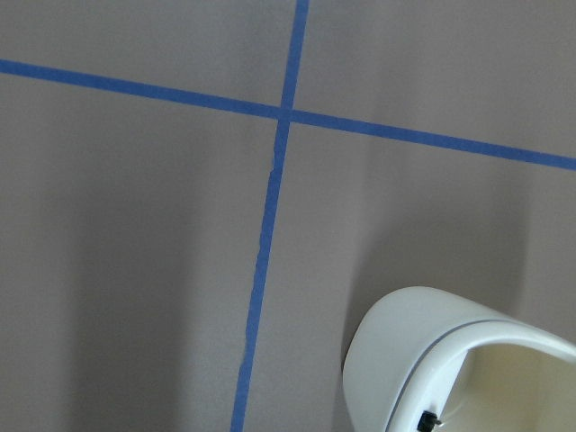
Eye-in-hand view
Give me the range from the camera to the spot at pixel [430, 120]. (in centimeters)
34.4cm.
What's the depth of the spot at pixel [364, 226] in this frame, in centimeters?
34.3cm.
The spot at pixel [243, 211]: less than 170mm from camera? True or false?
False.
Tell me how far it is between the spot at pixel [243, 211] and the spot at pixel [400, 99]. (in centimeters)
15.8cm.
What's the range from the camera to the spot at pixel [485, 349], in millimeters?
344mm.
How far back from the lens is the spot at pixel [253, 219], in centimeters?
33.6cm.
